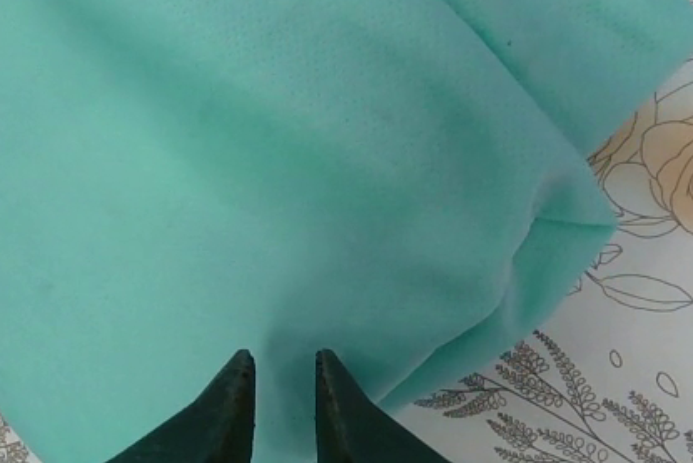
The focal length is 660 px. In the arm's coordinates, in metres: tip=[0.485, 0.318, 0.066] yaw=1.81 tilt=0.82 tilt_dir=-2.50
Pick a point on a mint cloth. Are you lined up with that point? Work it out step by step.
Mint cloth: pixel (149, 122)
Where the gripper would land if lowered vertically: (306, 350)
Error right in the picture ≈ -0.043 m
Error up in the picture ≈ 0.057 m
Picture right, in the arm's axes = (cos(yaw), sin(yaw)) = (cos(1.81), sin(1.81)) = (-0.237, 0.972)
Picture up, in the arm's axes = (-sin(yaw), cos(yaw)) = (-0.972, -0.237)
Move = error right × picture right + error up × picture up = -0.043 × (-0.237, 0.972) + 0.057 × (-0.972, -0.237) = (-0.045, -0.055) m
Goal = tip + move = (0.485, 0.318) + (-0.045, -0.055) = (0.440, 0.263) m
Distance to move = √((-0.045)² + (-0.055)²) = 0.071 m
Lined up (within 0.02 m)? 0.071 ≥ 0.02, so no
